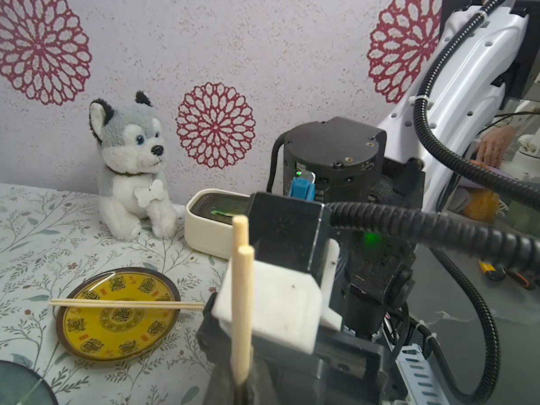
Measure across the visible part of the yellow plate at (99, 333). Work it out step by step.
True size ≈ 15.0 cm
Edges: (58, 314), (177, 314)
Size in pixels = 177 − 58 = 119 px
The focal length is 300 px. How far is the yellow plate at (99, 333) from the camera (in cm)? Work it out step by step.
Depth = focal length × true size ÷ size in pixels = 300 × 15.0 ÷ 119 = 37.8 cm
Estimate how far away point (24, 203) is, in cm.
64.0
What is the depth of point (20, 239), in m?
0.53
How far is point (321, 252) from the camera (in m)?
0.10
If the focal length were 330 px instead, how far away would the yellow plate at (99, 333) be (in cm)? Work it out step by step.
Depth = focal length × true size ÷ size in pixels = 330 × 15.0 ÷ 119 = 41.6 cm
